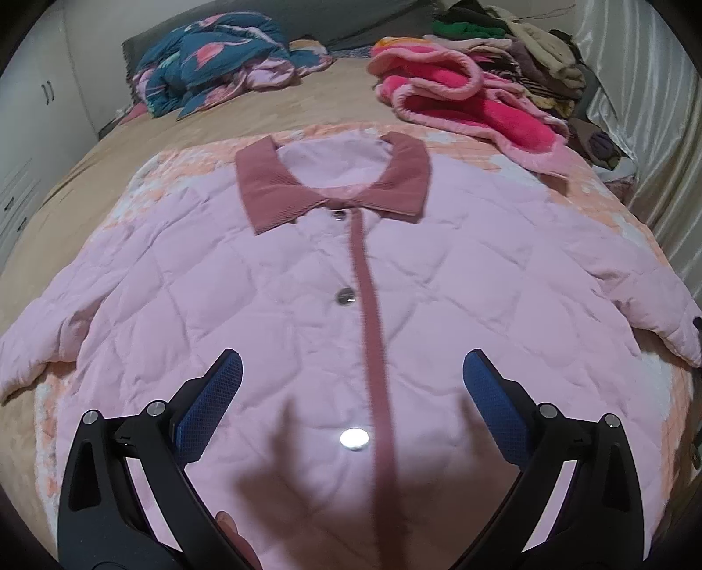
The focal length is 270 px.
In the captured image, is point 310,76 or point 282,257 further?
point 310,76

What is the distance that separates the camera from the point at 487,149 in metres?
0.397

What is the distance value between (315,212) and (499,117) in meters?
0.438

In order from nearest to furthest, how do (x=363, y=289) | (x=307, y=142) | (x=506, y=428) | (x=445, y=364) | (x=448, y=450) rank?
(x=506, y=428) < (x=448, y=450) < (x=445, y=364) < (x=363, y=289) < (x=307, y=142)

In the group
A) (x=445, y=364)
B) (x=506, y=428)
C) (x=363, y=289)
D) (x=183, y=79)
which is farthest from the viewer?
(x=183, y=79)

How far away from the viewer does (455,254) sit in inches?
8.53

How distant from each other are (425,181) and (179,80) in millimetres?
1132

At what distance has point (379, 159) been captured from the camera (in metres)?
0.308

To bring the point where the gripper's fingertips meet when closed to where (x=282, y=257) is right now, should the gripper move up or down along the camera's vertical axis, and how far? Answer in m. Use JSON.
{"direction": "up", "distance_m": 0.053}

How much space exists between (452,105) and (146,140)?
2.918 feet

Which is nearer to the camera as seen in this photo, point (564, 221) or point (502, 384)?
point (502, 384)

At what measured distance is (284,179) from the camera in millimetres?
266

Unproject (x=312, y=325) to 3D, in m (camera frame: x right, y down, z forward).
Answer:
(-0.026, 0.031, 0.181)

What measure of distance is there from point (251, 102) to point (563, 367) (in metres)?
0.878

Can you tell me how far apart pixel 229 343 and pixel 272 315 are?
38 millimetres

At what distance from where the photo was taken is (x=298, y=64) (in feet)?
2.687

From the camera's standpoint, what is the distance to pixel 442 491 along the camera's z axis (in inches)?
4.26

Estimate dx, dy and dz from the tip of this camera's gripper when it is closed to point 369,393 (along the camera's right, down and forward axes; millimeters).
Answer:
(11, 33, 19)

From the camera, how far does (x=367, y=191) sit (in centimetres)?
26.2

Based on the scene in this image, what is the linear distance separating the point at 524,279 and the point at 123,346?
343mm

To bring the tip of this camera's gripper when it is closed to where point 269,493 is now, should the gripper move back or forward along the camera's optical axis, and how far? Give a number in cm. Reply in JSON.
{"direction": "back", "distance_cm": 2.0}

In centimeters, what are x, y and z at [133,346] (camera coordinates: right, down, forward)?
(-17.7, 5.5, 16.2)

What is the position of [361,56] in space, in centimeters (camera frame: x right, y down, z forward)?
(5.9, -125.1, 113.6)

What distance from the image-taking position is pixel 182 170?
382mm

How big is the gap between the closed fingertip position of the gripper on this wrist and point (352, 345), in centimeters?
4.1

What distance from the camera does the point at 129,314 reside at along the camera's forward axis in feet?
0.588

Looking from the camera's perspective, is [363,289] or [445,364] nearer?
[445,364]
